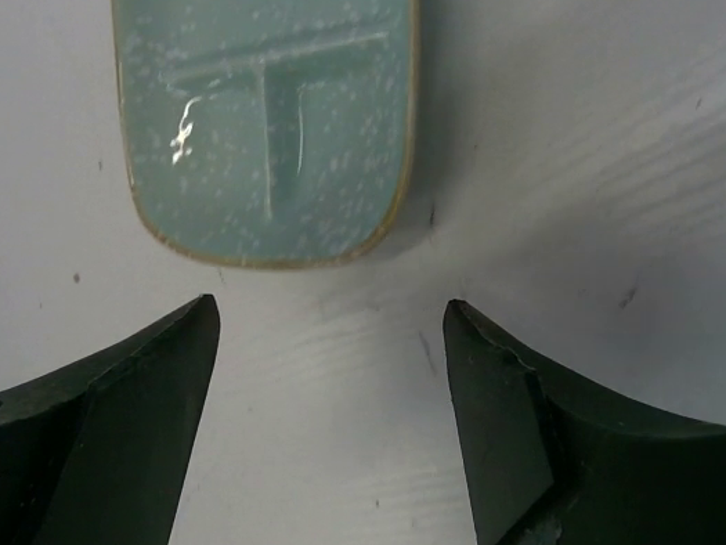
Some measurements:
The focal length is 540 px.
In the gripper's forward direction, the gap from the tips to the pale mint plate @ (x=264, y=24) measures ten centimetres.
